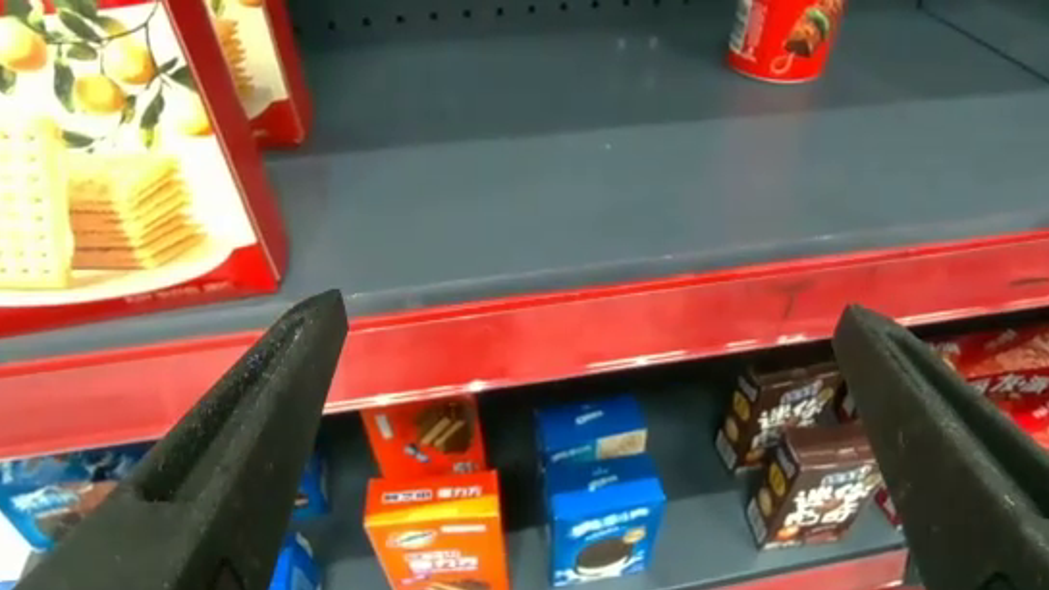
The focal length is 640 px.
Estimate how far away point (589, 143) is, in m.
0.353
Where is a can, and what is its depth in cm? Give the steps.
Position in the image: (785, 29)
Edges: (729, 41), (832, 41)
Size in pixels = 832 - 729 = 103 px
True size ≈ 6.1 cm
Distance from the camera = focal length × true size / size in pixels = 640 × 6.1 / 103 = 37.9 cm
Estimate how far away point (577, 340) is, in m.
0.275
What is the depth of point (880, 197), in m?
0.317
